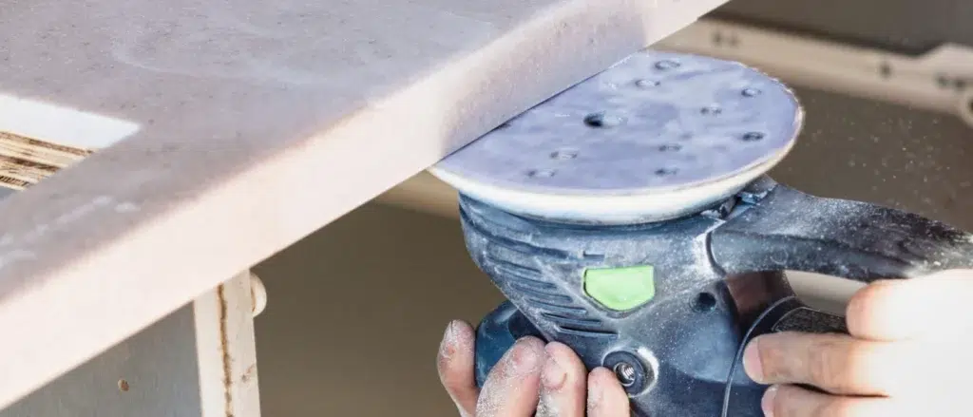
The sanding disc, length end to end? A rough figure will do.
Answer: 15 cm
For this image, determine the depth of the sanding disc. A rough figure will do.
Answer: 75 cm
